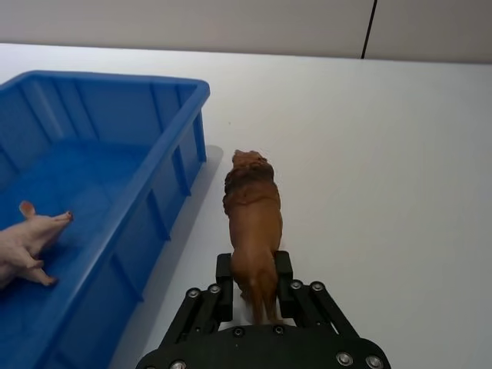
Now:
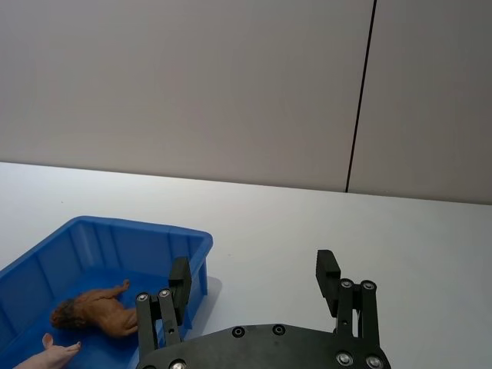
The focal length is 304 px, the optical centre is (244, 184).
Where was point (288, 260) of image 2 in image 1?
[300, 127]
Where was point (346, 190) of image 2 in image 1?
[362, 56]
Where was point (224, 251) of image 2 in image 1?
[222, 120]
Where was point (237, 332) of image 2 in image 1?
on the gripper
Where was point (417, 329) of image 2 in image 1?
[455, 188]
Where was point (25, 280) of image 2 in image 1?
out of view
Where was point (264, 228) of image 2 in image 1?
[269, 96]
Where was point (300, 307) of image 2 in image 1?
[317, 171]
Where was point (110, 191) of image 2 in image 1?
[78, 66]
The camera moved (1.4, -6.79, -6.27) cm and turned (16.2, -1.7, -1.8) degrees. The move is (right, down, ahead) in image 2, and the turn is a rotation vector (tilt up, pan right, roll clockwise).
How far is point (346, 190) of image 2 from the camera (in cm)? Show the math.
In image 1: (362, 56)
Lens distortion: small
Corrected for the turn = (362, 56) rotated by (-16.2, 1.7, 1.8) degrees = (366, 151)
Disparity in y = 151 - 190 = -39 px
Pixels from centre = 151 - 184 = -33 px
Depth = (focal length × move down - pixels from centre × move ahead) / disparity = (304 × (-6.79) - (-33) × (-6.27)) / (-39) = (-2064.16 - 206.91) / (-39) = -2271.07 / (-39) = 58.2 cm
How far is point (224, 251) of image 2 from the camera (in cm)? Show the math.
In image 1: (222, 120)
Lens distortion: small
Corrected for the turn = (222, 120) rotated by (-16.2, 1.7, 1.8) degrees = (232, 206)
Disparity in y = 206 - 251 = -45 px
Pixels from centre = 206 - 184 = 22 px
Depth = (focal length × move down - pixels from centre × move ahead) / disparity = (304 × (-6.79) - 22 × (-6.27)) / (-45) = (-2064.16 - (-137.94)) / (-45) = -1926.22 / (-45) = 42.8 cm
